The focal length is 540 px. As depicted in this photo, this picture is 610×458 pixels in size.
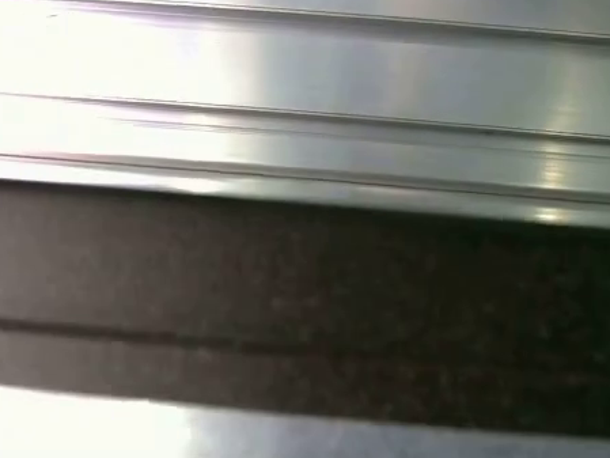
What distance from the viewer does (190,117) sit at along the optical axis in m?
0.22

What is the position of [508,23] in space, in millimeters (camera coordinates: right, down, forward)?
(81, -82, 213)

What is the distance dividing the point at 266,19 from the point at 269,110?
0.119 feet

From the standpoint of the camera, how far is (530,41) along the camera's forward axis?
0.21 metres

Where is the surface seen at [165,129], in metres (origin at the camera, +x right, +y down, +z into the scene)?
(-0.057, -0.040, 0.222)

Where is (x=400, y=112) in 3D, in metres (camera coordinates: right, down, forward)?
(0.038, -0.047, 0.216)

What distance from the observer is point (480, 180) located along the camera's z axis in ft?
0.71

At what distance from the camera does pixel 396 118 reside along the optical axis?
0.21 meters

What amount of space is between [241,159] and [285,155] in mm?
18

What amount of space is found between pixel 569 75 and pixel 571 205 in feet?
0.17

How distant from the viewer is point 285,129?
0.721 feet

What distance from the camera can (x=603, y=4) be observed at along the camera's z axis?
0.690 feet

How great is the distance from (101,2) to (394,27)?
0.12 meters

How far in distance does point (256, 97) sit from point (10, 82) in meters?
0.10

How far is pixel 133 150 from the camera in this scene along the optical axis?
0.22 meters

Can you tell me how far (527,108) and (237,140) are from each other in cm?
11.8

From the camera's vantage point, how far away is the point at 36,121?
0.22m

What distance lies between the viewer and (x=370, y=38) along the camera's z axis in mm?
216
